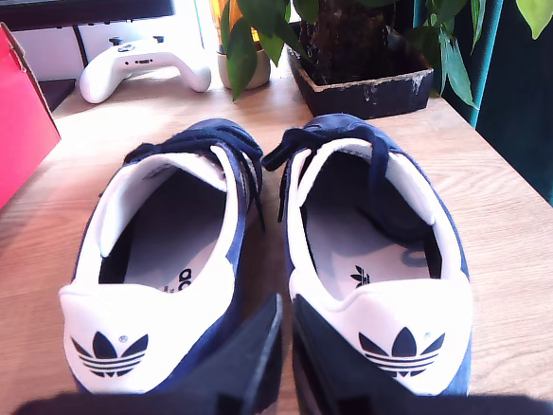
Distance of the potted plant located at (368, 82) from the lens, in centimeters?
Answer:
41.1 centimeters
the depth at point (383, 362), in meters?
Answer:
0.143 meters
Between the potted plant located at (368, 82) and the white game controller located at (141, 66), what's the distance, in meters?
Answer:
0.287 meters
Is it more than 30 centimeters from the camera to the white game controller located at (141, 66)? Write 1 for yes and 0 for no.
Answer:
1
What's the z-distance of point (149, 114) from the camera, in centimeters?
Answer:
49.7 centimeters
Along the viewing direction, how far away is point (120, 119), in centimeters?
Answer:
49.0 centimeters
